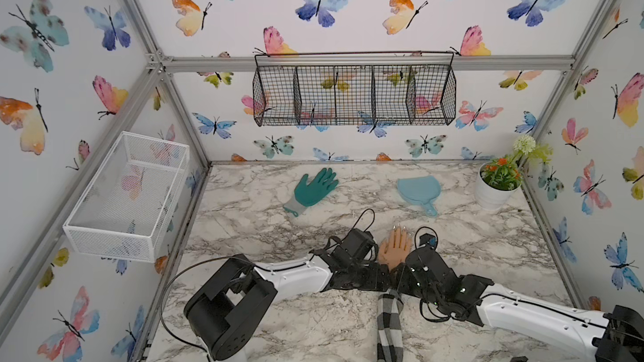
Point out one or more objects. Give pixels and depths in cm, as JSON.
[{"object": "white plant pot", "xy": [499, 186], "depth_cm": 103.1}, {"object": "artificial green flowering plant", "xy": [496, 172], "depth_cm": 97.1}, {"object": "green grey work glove", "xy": [306, 194], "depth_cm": 113.5}]
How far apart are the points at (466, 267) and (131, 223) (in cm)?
93.5
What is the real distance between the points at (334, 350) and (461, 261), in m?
0.44
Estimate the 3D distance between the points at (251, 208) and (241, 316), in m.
0.67
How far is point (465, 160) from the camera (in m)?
1.27
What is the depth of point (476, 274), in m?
0.96
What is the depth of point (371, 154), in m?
1.25
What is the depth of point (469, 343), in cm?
83.7
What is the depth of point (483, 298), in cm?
57.7
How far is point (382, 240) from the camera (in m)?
1.02
